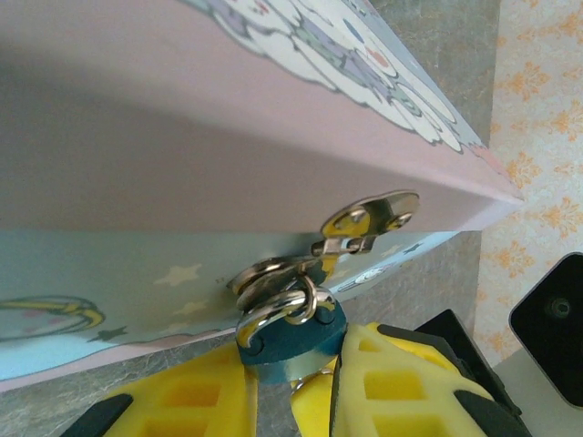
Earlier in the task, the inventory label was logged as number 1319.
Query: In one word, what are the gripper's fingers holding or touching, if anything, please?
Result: Padlock
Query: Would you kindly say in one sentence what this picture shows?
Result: It shows yellow and black gripper fingers at a teal-blue padlock on the metal latch of a pastel box decorated with cartoons.
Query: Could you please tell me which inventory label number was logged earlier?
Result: The inventory label number logged earlier was 1319.
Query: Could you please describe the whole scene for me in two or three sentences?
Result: A pastel pink and pale blue box with cartoon artwork fills much of the view, and a teal-blue padlock hangs at its metal latch. Yellow and black gripper fingers reach in from the bottom edge around the padlock. Behind them are a grey surface, a pale area with an orange floral pattern, and some dark objects on the right.
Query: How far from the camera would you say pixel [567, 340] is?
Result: 12.8 centimeters
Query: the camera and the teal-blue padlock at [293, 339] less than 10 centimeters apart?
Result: Yes
